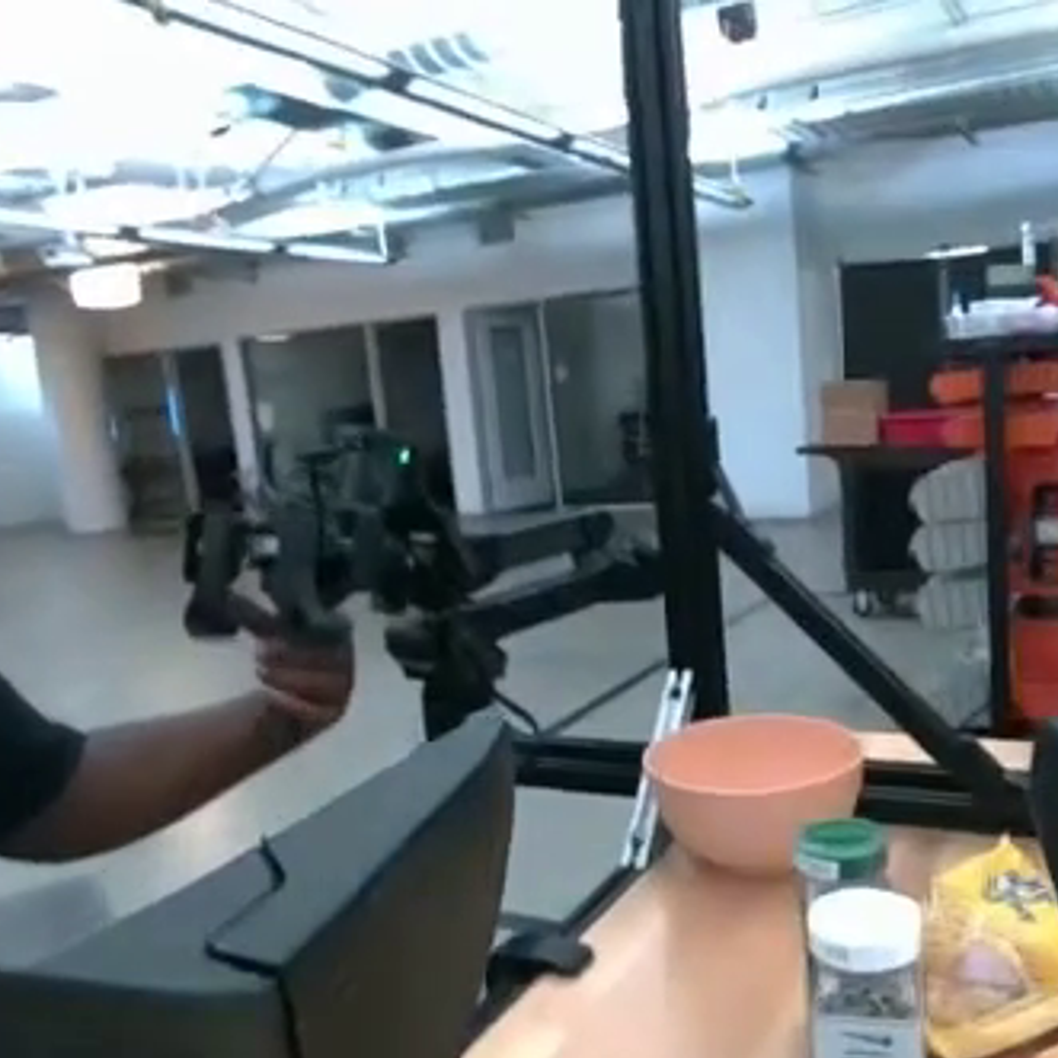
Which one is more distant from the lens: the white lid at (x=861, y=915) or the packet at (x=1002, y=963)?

The packet.

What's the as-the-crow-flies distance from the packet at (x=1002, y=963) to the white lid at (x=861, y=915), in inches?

4.4 in.

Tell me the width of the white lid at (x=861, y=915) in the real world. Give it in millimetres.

44 mm.

